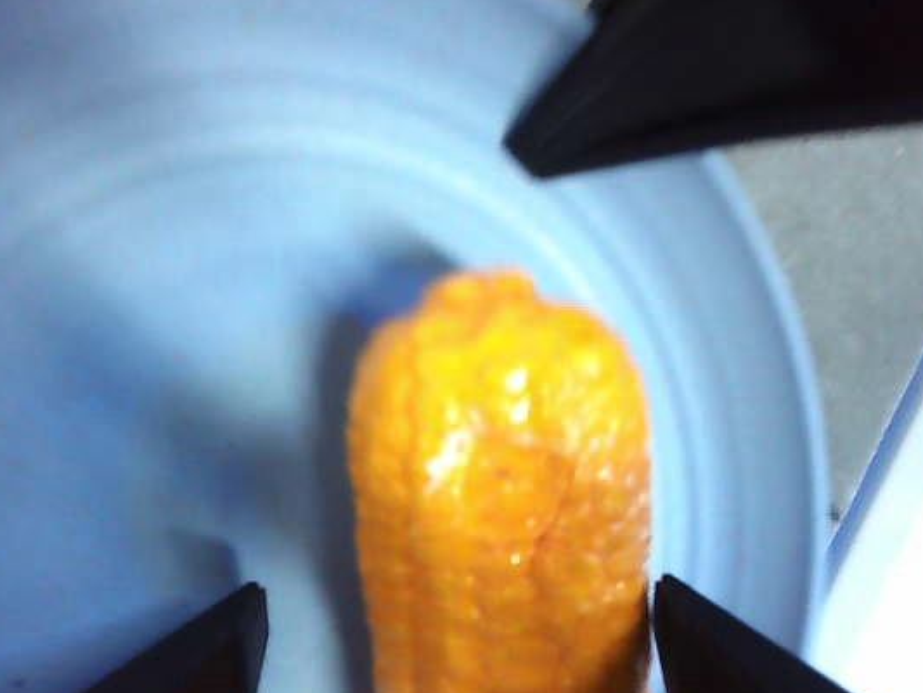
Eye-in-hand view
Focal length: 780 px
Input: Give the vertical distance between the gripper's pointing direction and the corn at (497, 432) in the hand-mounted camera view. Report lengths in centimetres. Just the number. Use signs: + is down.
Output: -2.9
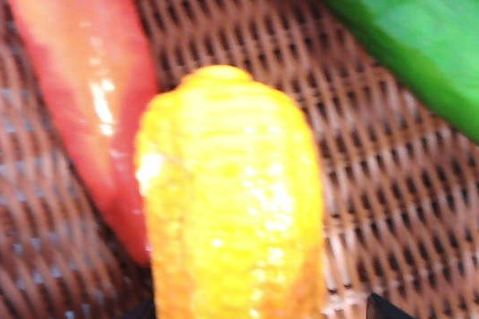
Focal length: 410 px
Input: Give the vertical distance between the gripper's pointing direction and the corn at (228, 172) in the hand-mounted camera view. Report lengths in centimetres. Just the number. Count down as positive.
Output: -4.7
